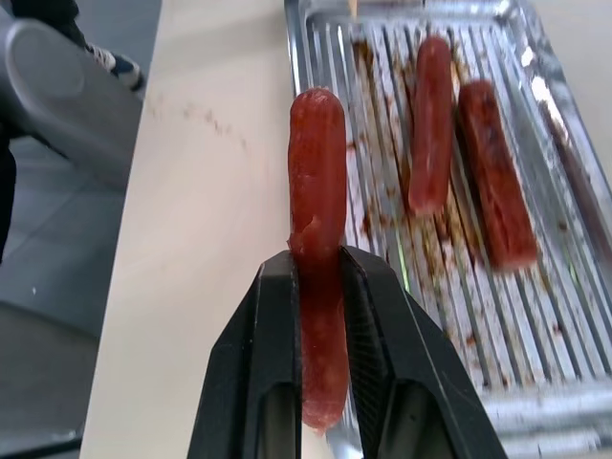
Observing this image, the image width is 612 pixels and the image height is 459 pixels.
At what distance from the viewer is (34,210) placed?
0.838 m

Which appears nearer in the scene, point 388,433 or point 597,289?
point 388,433

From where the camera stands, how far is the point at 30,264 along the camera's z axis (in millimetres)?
800

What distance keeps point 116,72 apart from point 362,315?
1.018 m

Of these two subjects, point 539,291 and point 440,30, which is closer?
point 539,291

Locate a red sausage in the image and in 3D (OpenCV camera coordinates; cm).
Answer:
[317,183], at (0.4, -1.1, 9.3)

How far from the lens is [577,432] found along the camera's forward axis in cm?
14.8

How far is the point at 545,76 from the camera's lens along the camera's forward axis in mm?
203

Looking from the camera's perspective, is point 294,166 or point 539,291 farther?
point 539,291

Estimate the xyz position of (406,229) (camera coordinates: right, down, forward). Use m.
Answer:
(0.050, 0.000, 0.180)

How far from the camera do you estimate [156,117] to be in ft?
0.596

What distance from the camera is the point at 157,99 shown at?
18.5 centimetres

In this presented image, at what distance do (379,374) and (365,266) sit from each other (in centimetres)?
2.6

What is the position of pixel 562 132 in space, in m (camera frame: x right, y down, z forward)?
(0.135, -0.050, 0.194)

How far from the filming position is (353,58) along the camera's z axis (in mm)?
204

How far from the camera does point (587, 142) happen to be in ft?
0.628

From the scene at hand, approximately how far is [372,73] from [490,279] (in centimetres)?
12.2

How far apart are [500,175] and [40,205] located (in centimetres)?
95.3
